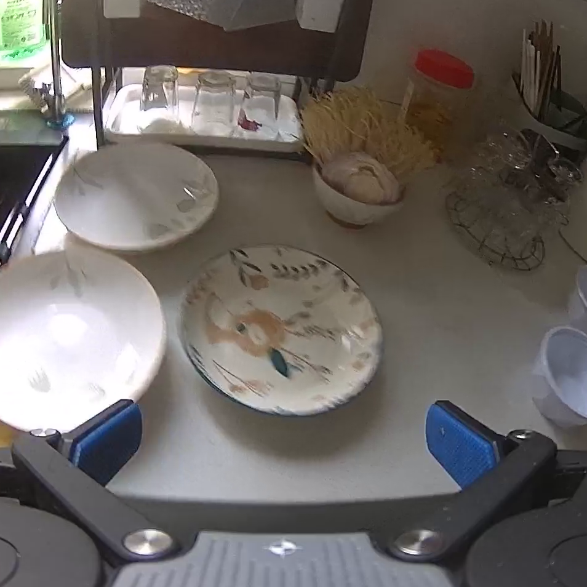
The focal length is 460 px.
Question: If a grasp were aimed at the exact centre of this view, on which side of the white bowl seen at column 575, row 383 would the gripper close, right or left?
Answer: left

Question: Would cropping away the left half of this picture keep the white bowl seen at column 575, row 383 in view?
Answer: yes

